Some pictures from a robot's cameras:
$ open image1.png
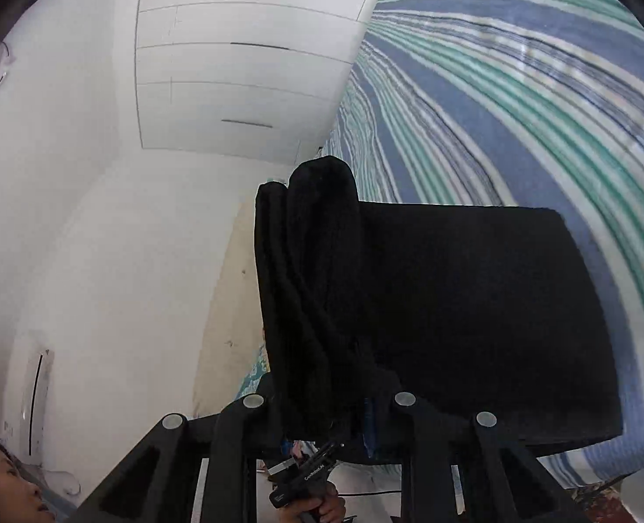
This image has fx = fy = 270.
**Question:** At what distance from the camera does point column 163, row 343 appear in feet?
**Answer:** 4.4 feet

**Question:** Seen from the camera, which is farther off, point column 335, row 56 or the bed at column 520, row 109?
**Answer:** point column 335, row 56

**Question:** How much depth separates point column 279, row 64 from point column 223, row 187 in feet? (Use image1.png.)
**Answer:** 1.4 feet

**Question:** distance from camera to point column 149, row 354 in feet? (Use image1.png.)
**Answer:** 4.2 feet

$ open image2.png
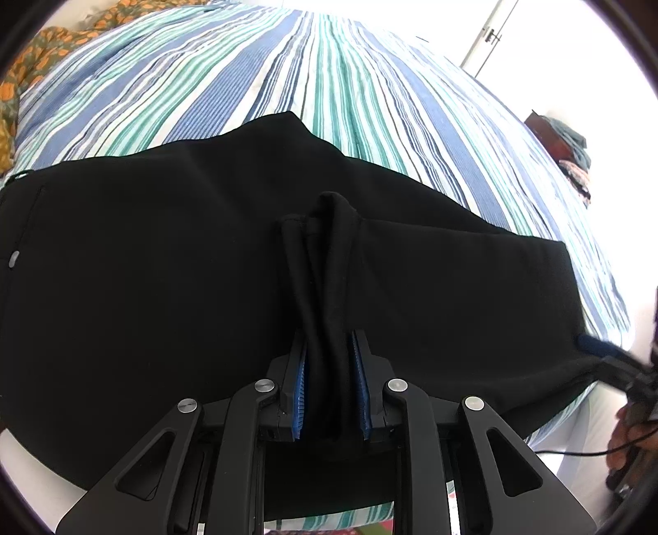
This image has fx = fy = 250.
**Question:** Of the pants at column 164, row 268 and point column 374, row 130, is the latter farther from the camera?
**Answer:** yes

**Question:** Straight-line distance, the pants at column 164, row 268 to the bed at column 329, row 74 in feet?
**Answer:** 1.2 feet

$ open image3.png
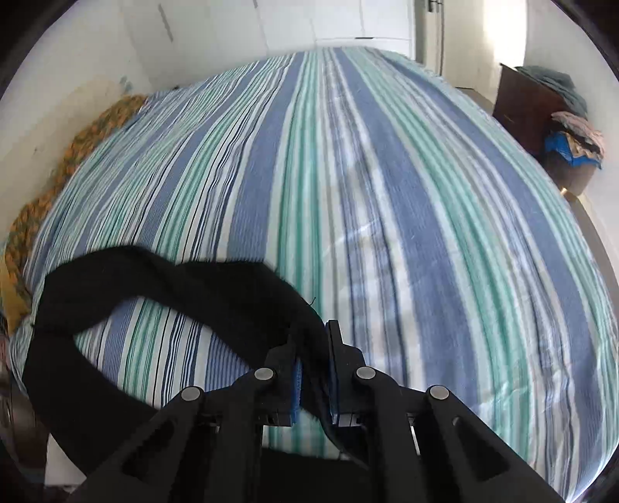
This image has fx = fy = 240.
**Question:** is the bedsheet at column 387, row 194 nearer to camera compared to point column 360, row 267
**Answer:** no

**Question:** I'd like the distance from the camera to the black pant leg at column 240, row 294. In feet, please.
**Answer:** 0.8 feet

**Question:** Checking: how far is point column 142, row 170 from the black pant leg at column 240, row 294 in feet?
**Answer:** 1.7 feet

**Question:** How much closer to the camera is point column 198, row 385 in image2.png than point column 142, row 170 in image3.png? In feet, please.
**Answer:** 1.2 feet

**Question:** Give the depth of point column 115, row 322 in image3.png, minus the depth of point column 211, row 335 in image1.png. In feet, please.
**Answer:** -3.4 feet

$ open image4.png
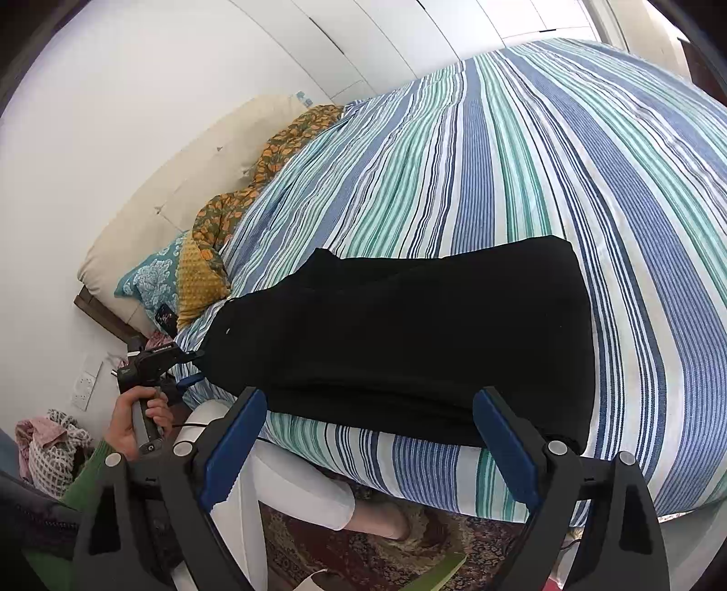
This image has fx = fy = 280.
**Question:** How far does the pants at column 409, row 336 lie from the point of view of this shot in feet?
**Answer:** 0.7 feet

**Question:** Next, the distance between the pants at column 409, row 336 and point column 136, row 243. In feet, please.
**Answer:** 3.6 feet

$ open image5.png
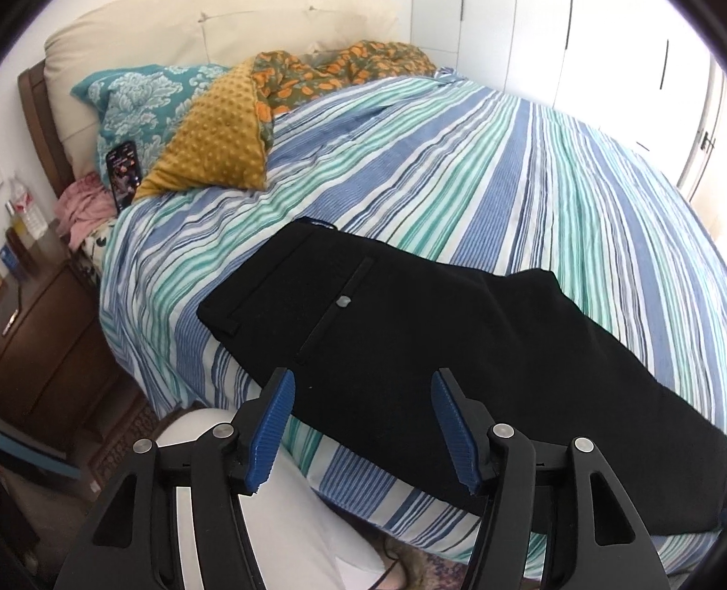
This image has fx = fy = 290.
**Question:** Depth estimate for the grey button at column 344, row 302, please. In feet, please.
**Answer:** 0.8 feet

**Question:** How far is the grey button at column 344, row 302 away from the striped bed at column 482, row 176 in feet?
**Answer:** 1.2 feet

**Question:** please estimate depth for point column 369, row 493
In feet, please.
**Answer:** 0.6 feet

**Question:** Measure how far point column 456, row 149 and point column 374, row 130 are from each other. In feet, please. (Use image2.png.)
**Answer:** 0.4 feet

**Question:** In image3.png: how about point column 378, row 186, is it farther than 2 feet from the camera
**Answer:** no

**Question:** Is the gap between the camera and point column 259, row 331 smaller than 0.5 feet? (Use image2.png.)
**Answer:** yes

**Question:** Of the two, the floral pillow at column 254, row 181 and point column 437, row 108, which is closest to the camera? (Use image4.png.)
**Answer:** point column 437, row 108

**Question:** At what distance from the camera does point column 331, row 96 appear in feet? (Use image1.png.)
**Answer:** 6.6 feet

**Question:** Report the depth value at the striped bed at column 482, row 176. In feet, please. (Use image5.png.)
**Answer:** 1.5 feet

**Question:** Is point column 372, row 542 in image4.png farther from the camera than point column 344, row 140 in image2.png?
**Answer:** yes

